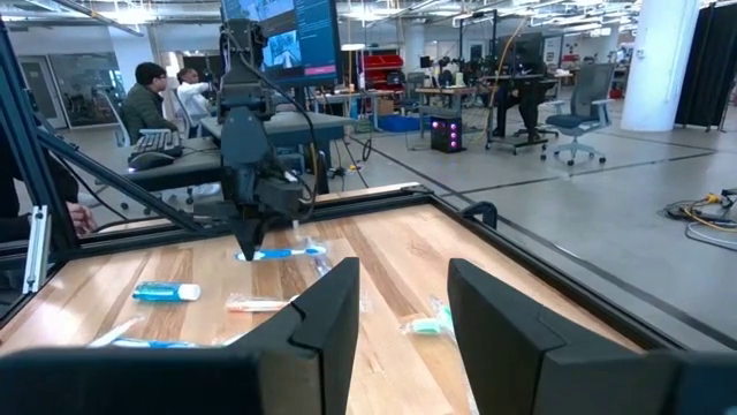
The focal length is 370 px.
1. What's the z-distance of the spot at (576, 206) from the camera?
3089 mm.
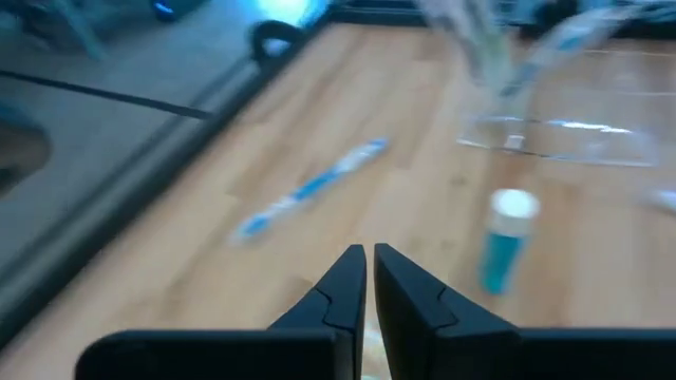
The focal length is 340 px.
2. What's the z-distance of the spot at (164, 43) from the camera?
2756 mm.
